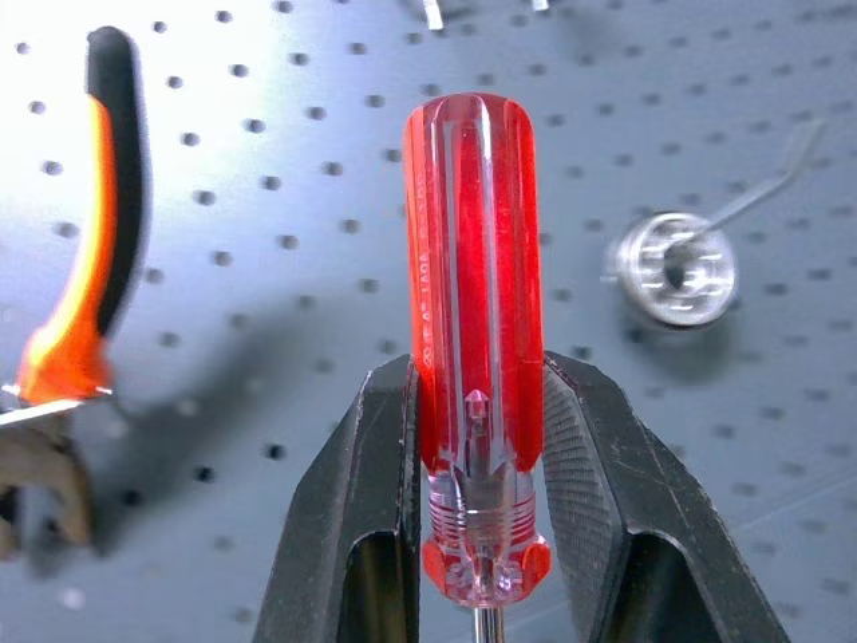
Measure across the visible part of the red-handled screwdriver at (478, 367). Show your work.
Real span ≈ 2.1 cm
Edge pixels: (418, 370), (541, 365)
Apparent span = √((541 − 418)² + (370 − 365)²) = 123 px
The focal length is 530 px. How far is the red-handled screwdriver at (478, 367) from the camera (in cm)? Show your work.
Depth = focal length × real span / apparent span = 530 × 2.1 / 123 = 9.0 cm
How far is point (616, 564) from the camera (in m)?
0.061
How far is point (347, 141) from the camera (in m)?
0.222
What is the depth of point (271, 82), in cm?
22.3
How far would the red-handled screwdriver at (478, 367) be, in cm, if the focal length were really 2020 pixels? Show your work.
Depth = focal length × real span / apparent span = 2020 × 2.1 / 123 = 34.5 cm
